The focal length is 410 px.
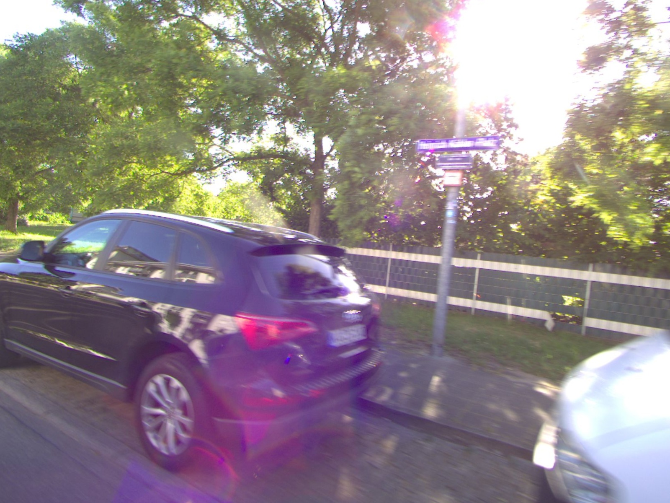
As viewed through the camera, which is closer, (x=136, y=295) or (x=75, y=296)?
(x=136, y=295)

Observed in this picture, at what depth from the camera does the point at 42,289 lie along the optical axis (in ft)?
11.8

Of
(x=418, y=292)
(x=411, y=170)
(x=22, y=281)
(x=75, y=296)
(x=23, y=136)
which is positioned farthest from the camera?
(x=23, y=136)

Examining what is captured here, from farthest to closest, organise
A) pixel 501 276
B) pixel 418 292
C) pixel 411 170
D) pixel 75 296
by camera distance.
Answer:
pixel 418 292 > pixel 501 276 > pixel 411 170 > pixel 75 296

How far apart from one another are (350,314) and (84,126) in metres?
15.5

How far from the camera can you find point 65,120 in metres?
14.6

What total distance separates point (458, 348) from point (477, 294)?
464cm

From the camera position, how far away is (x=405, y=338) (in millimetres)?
6624

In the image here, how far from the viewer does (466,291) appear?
10604mm

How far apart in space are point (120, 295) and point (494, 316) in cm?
902

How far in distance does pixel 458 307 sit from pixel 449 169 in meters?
5.76

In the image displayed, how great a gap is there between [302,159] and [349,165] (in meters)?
4.44

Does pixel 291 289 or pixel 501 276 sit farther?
pixel 501 276

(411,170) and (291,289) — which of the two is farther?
(411,170)

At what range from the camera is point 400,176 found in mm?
7111

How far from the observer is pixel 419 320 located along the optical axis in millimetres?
8157

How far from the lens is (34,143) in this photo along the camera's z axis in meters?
13.9

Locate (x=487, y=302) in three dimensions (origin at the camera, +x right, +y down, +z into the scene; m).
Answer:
(3.89, 1.25, 10.29)

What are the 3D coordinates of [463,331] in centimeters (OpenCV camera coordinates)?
(234, 140, 736)

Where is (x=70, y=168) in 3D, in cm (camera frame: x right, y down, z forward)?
(-804, -242, 1315)

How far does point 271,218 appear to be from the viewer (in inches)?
607

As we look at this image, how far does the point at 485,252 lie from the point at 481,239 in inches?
32.6

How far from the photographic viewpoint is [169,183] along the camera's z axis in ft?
41.7
